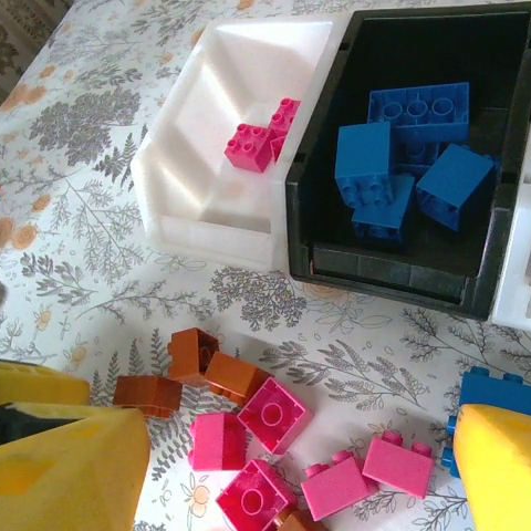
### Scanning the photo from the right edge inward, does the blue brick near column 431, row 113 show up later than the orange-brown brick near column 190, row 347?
no

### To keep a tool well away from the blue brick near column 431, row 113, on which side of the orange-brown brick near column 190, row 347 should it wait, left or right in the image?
left

